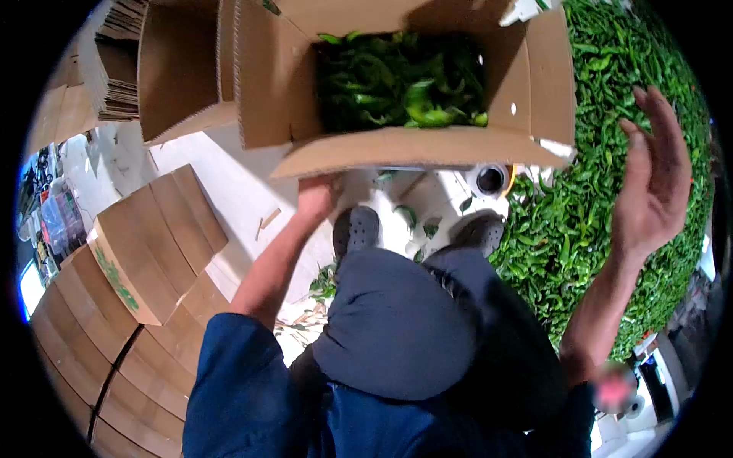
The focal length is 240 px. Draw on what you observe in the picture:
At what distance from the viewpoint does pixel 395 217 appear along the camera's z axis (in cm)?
59.2

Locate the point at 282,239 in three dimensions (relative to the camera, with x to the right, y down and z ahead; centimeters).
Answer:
(-16.5, 1.4, 40.4)

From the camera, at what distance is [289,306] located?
2.566 feet

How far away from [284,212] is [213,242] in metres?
0.26

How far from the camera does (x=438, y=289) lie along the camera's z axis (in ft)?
0.78

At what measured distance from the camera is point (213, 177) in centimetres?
56.4

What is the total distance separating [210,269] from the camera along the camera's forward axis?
70.4cm

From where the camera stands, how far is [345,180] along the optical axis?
55.6 cm

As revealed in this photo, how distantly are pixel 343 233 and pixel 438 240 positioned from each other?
0.25 m

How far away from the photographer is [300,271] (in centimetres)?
69.6

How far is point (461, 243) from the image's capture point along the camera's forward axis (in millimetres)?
602

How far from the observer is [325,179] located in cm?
46.9

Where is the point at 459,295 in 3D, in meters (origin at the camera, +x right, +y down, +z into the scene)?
(0.182, 0.137, 0.462)

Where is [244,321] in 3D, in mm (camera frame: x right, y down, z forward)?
(-166, 115, 252)

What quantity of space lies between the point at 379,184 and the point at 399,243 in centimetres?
17.4
